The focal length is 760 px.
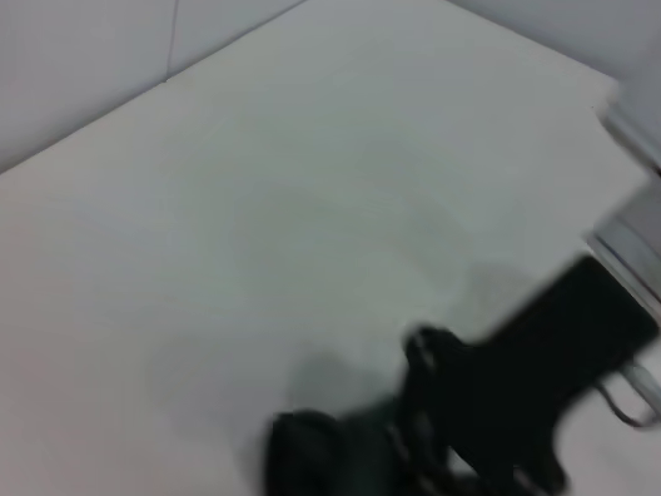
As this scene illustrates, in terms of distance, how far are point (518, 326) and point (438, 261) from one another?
0.631ft

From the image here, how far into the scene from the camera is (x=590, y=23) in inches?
31.79

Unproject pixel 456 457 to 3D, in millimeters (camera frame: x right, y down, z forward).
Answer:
(55, 92, 338)

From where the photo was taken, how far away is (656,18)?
0.775 metres

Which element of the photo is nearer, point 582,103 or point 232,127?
point 232,127

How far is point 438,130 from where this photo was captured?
64.7 cm

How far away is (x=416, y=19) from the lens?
0.796 m

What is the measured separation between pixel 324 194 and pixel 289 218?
4.1 cm

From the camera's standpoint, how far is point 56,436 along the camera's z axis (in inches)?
13.85

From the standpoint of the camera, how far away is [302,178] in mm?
547

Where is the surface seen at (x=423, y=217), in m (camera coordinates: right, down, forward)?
(0.067, -0.022, 0.553)

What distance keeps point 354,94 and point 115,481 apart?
1.334 feet

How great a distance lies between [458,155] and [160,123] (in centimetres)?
24.0

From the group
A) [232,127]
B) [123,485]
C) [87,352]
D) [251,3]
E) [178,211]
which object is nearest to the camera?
[123,485]

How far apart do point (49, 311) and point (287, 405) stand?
0.445ft

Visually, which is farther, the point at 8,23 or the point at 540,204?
the point at 540,204

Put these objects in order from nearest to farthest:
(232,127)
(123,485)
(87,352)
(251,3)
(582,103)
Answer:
(123,485), (87,352), (232,127), (251,3), (582,103)

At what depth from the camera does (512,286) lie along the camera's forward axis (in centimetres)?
52.3

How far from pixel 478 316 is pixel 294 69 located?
285 millimetres

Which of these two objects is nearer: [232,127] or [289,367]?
[289,367]

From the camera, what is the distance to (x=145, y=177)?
500 mm

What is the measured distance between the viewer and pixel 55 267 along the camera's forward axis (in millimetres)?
424

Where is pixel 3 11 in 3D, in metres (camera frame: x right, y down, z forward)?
(-0.174, -0.125, 0.403)
